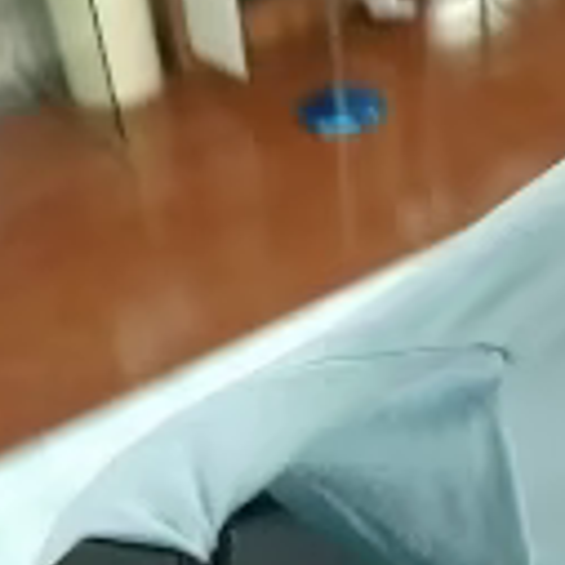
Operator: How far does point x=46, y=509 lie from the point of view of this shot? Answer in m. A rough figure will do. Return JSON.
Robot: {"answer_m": 0.91}
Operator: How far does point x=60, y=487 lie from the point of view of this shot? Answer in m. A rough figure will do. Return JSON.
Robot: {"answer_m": 0.93}
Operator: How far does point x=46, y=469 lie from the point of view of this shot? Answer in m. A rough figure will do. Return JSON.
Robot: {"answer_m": 0.95}
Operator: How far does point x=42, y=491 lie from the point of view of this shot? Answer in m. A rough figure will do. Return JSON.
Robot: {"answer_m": 0.93}
